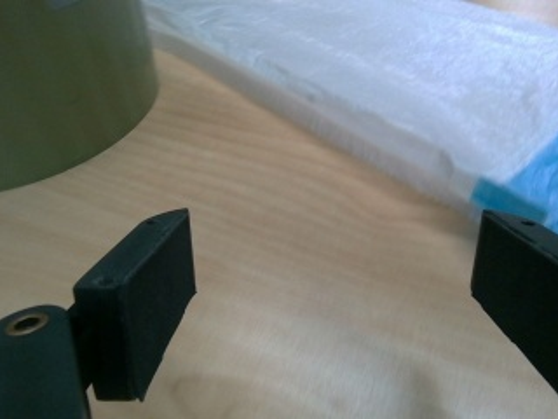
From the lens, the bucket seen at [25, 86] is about 16.7cm away.
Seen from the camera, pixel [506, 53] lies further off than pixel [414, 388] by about 13.7cm.
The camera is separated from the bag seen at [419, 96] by 22.4cm.
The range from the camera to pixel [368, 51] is 26.8cm.
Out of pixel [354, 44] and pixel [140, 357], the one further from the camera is pixel [354, 44].
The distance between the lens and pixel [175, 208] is 17.6cm.
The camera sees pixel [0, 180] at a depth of 18.7cm.
